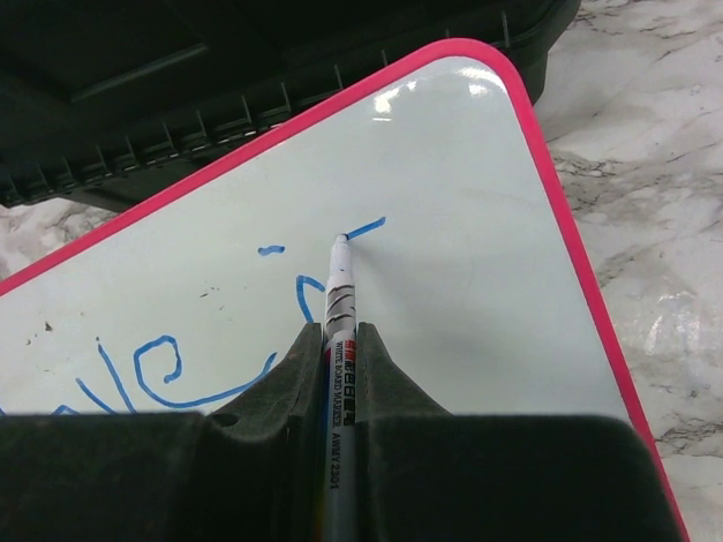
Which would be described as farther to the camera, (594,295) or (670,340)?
(670,340)

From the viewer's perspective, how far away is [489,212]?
0.17 m

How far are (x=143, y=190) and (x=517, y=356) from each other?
32.9 cm

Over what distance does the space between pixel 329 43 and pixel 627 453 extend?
0.22 meters

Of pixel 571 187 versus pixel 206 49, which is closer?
pixel 206 49

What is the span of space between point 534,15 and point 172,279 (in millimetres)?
196

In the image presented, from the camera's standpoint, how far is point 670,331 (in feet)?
0.84

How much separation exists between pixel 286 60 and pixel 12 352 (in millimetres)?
200

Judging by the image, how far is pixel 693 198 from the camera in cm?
26.2

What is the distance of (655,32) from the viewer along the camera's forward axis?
0.28 meters

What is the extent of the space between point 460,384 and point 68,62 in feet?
0.80

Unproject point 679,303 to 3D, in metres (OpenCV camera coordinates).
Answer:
(0.183, 0.019, 0.256)

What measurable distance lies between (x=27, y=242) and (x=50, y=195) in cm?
22.1

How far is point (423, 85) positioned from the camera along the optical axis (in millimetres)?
158

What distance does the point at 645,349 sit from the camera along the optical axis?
259mm

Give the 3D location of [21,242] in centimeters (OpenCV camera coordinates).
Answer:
(-37.0, -3.1, 48.8)

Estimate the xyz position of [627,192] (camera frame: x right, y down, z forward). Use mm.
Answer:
(164, -49, 276)

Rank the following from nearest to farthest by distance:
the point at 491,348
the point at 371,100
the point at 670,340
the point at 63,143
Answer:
the point at 371,100, the point at 491,348, the point at 670,340, the point at 63,143

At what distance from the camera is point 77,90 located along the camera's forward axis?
9.53 inches

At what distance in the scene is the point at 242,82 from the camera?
237mm

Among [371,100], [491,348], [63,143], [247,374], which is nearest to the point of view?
[371,100]

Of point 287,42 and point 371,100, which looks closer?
point 371,100

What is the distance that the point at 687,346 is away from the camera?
252 mm
